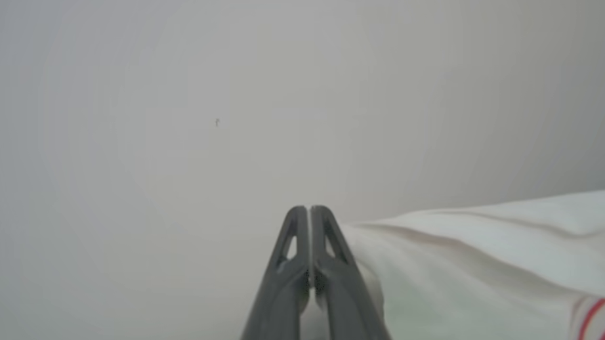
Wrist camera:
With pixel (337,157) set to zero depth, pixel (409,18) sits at -7.4 cm.
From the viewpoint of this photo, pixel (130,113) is 36.0 cm away.
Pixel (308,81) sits 34.0 cm from the camera.
